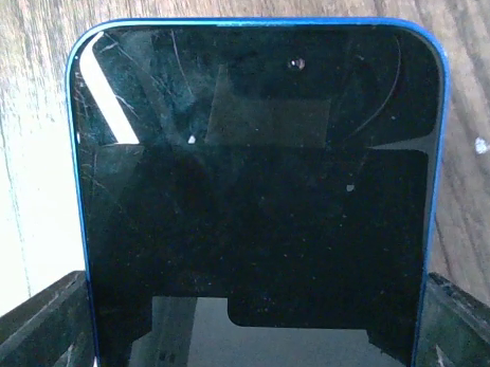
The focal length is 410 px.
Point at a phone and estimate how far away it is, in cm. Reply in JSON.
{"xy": [257, 154], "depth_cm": 8.0}
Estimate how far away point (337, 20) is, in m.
0.075
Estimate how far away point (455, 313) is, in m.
0.075
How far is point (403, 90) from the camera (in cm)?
7.6
